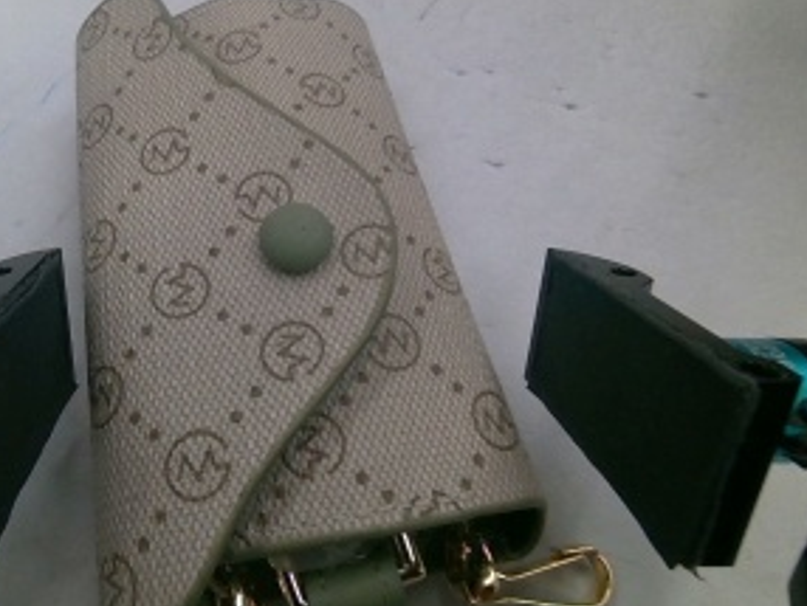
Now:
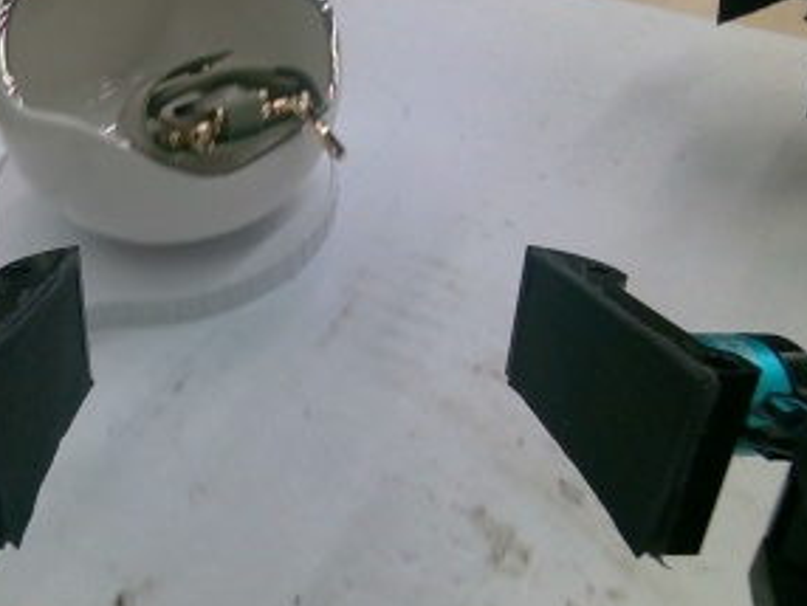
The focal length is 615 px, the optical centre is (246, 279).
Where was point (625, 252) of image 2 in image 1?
hidden
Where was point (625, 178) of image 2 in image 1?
[587, 127]
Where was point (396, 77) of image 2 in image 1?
out of view
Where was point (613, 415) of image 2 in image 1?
on the gripper
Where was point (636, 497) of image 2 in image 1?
on the gripper
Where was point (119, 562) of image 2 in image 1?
out of view
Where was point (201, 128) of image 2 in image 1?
out of view
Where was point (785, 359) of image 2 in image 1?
on the gripper
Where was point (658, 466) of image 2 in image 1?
on the gripper
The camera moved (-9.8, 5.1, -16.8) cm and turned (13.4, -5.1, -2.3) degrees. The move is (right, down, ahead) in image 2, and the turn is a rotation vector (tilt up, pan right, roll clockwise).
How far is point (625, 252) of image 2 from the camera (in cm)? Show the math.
Same point in image 1: hidden, so can't triangulate
Depth by eye ≈ 27.0 cm
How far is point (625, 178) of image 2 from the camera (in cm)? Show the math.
Same point in image 1: (587, 127)
Lens distortion: small
With the camera's turn undone = (587, 127) rotated by (-13.4, 5.1, 2.3) degrees = (655, 285)
Parallax in y = 285 - 178 = 107 px
Pixels from centre = 285 - 279 = 6 px
Depth = (focal length × move down - pixels from centre × move ahead) / parallax = (615 × 5.1 - 6 × (-16.8)) / 107 = (3136.5 - (-100.8)) / 107 = 3237.3 / 107 = 30.3 cm
